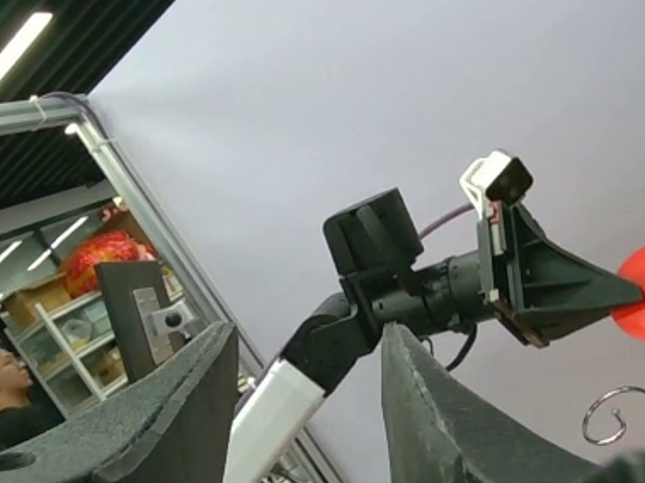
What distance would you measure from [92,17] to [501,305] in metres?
3.422

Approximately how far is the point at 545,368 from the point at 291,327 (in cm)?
36.0

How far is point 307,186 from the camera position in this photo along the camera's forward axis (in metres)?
0.905

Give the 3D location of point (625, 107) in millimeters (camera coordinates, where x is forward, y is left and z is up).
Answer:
(719, -333, 147)

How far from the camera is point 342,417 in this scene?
0.981 metres

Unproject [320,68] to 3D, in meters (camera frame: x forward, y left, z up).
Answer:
(0.852, 0.002, 0.221)

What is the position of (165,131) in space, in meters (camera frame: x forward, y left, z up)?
(0.976, 0.228, 0.160)

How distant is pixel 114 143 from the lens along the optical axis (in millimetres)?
1018

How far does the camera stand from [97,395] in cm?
435.7

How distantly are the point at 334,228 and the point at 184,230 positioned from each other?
51.7 cm

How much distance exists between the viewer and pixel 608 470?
37 mm

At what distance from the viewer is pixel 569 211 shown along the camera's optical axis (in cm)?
77.3

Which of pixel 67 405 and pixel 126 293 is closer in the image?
pixel 126 293

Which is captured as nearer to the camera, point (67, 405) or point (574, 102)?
point (574, 102)

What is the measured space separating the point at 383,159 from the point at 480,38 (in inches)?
7.38

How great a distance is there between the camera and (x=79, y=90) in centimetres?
404.5

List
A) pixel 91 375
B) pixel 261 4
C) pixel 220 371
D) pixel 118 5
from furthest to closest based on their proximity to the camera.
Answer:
pixel 91 375, pixel 118 5, pixel 261 4, pixel 220 371

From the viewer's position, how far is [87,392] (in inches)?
172.76

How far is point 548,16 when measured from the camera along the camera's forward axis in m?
0.727

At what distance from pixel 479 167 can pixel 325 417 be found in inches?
22.39

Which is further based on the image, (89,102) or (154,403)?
(89,102)

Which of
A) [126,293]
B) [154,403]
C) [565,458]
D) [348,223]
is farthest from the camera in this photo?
[126,293]

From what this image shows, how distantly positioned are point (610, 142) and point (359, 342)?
15.67 inches
